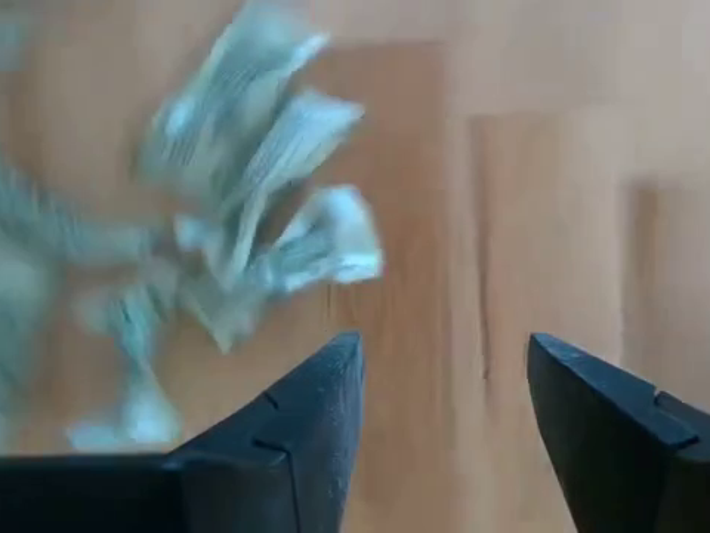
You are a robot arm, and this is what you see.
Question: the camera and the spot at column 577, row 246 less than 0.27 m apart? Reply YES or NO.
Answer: YES

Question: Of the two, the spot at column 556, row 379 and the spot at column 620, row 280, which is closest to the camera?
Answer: spot at column 556, row 379

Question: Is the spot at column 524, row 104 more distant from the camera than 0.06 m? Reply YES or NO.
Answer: YES

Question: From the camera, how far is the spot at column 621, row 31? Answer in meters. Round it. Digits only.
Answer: 0.14

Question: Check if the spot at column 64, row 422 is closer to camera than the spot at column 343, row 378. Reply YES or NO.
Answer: NO

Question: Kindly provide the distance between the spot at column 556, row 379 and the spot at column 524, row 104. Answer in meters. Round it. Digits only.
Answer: 0.09

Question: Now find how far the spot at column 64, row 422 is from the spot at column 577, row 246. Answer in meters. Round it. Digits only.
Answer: 0.17

